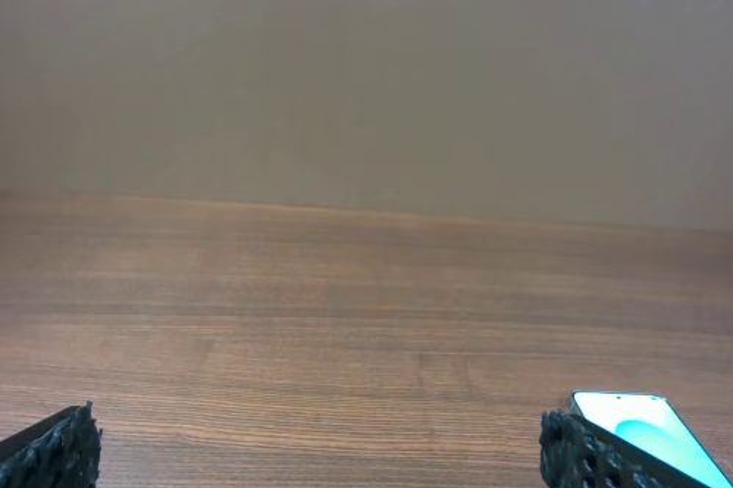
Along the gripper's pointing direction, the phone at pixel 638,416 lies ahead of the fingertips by 7.0 inches.
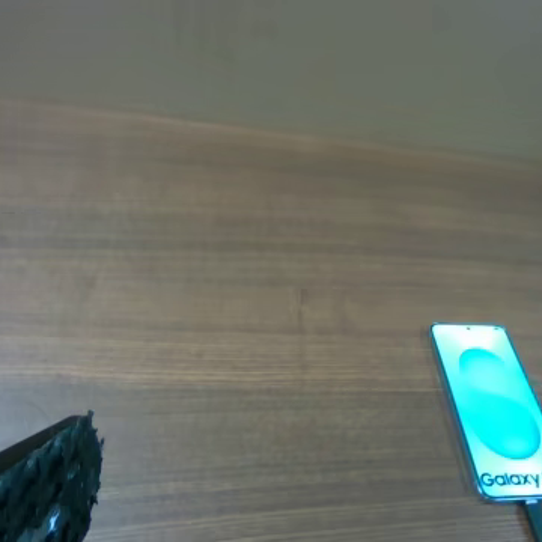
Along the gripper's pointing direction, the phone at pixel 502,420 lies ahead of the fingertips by 7.8 inches.
